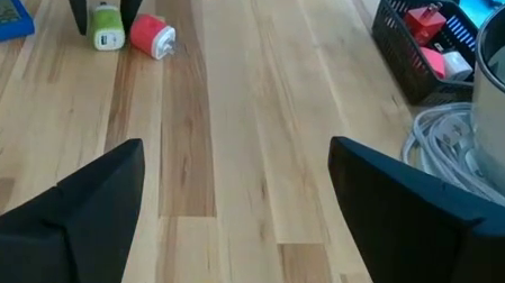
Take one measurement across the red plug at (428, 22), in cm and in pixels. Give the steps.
True span ≈ 3.4 cm
Opposite edges: (421, 8), (434, 34)
Apparent span = √((434 − 421)² + (34 − 8)²) = 29 px
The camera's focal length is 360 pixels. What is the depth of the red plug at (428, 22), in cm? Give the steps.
Depth = focal length × true span ÷ apparent span = 360 × 3.4 ÷ 29 = 42.2 cm
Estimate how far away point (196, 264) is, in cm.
24.4
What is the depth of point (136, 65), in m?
0.351
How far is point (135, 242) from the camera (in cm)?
24.5
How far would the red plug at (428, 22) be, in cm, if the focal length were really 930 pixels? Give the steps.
Depth = focal length × true span ÷ apparent span = 930 × 3.4 ÷ 29 = 109.0 cm
